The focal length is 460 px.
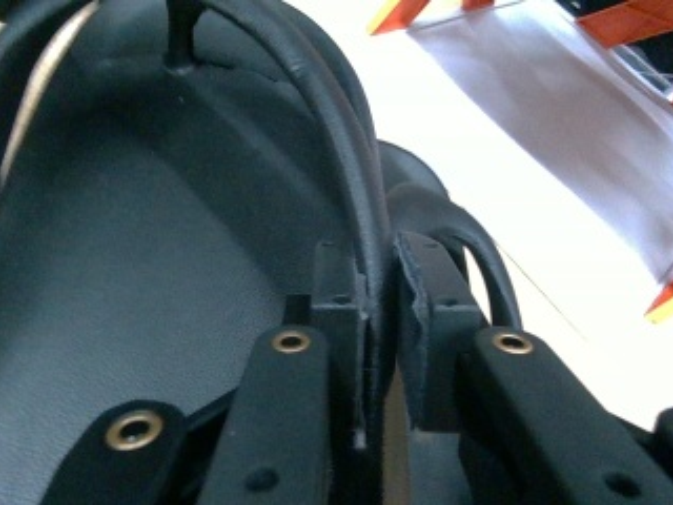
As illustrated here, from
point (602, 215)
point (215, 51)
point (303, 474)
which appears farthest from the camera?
point (602, 215)

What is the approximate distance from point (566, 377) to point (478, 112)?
0.859 feet

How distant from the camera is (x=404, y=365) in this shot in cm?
8.2

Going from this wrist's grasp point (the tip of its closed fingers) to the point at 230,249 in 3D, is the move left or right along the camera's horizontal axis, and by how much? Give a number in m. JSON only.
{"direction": "left", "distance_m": 0.034}

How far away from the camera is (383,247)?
9.1 cm

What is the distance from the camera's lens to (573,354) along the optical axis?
0.769 ft

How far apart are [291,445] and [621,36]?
18.00 inches

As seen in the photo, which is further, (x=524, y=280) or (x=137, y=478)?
(x=524, y=280)

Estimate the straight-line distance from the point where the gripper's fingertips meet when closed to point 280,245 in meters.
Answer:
0.023

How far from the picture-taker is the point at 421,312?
0.076 meters

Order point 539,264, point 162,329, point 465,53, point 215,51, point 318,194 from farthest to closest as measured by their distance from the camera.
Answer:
point 465,53, point 539,264, point 215,51, point 318,194, point 162,329

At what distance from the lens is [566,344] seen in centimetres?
23.6

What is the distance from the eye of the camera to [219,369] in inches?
3.82

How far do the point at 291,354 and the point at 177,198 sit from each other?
0.077 meters

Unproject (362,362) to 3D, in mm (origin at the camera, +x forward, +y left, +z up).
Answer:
(79, -4, -19)

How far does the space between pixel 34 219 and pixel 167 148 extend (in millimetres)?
43

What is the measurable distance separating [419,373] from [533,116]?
0.285 meters

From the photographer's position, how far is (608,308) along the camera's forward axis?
0.241 meters

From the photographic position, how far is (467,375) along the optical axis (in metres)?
0.067

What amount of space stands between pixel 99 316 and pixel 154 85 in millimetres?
98

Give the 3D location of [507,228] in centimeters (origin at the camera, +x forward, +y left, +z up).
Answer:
(24.8, -9.2, 1.3)

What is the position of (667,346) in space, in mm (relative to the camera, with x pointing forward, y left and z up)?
(259, -187, -53)

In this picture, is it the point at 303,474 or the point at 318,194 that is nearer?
the point at 303,474

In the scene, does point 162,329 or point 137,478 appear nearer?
point 137,478

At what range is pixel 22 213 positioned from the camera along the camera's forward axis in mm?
116

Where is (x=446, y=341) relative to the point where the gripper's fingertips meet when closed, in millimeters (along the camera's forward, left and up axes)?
(-40, -10, -8)

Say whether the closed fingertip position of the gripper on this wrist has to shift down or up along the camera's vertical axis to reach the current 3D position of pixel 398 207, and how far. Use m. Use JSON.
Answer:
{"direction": "up", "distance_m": 0.020}
